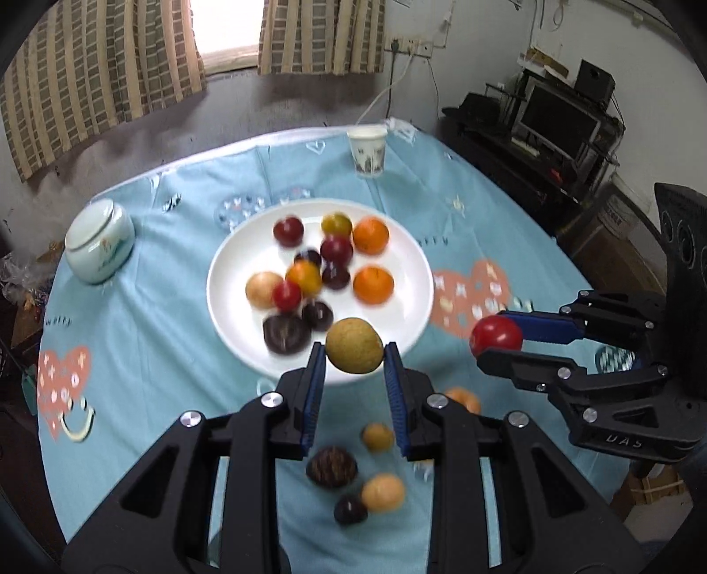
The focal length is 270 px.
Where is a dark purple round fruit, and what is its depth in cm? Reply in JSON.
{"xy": [335, 276], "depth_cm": 29.8}
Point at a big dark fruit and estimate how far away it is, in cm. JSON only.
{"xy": [286, 334], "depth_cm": 24.7}
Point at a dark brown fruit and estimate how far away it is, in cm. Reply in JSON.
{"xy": [332, 467], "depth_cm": 18.7}
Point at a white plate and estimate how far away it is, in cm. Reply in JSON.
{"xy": [251, 250], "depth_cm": 32.9}
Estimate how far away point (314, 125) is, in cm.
100.7
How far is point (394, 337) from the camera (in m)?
0.275
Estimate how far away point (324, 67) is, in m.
0.687
